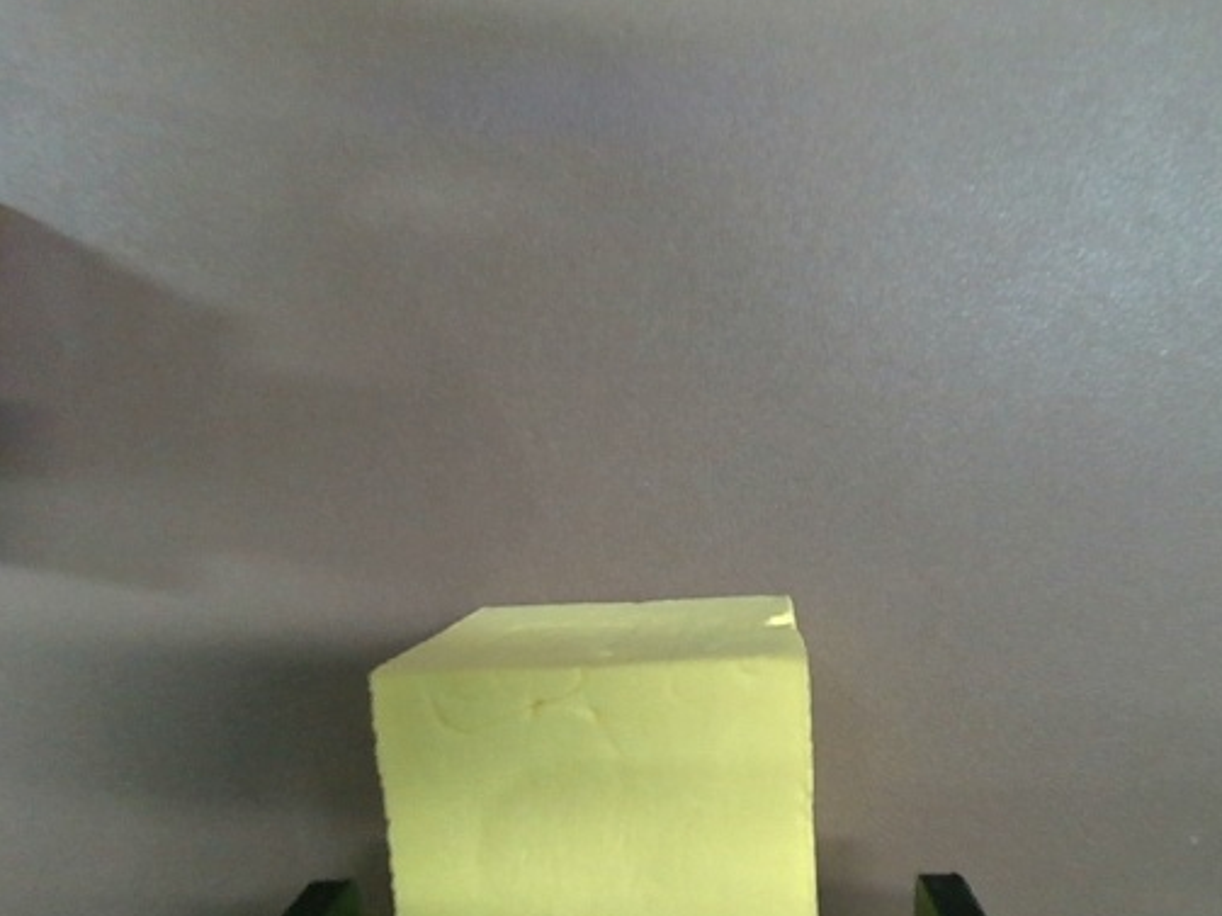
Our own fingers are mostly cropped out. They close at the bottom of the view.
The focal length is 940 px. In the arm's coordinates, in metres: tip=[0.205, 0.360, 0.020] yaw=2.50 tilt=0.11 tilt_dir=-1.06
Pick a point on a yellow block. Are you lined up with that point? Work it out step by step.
Yellow block: pixel (606, 822)
Spot straight below the gripper: (641, 890)
Gap right in the image ≈ 0.002 m
Gap up in the image ≈ 0.026 m
Image right, in the arm's axes = (cos(yaw), sin(yaw)) = (cos(2.50), sin(2.50)) = (-0.801, 0.598)
Image up, in the arm's axes = (-sin(yaw), cos(yaw)) = (-0.598, -0.801)
Move = gap right × image right + gap up × image up = 0.002 × (-0.801, 0.598) + 0.026 × (-0.598, -0.801) = (-0.017, -0.020) m
Target = tip + move = (0.205, 0.360) + (-0.017, -0.020) = (0.188, 0.340) m
Length of the move = √((-0.017)² + (-0.020)²) = 0.026 m
Lined up (within 0.02 m)? 0.026 ≥ 0.02, so no
